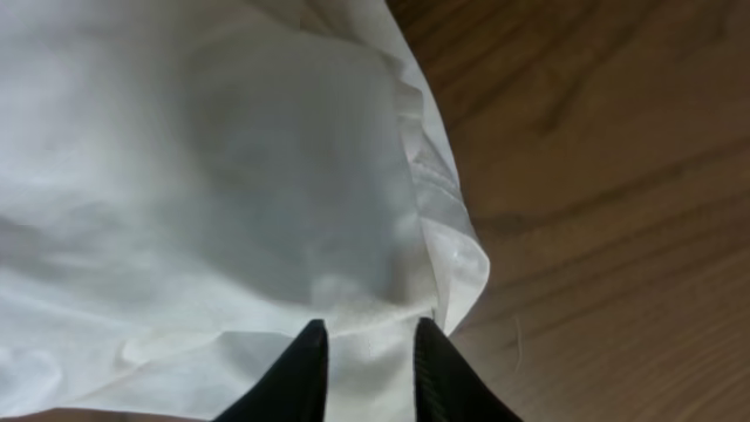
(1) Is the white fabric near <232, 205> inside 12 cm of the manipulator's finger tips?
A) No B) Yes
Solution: B
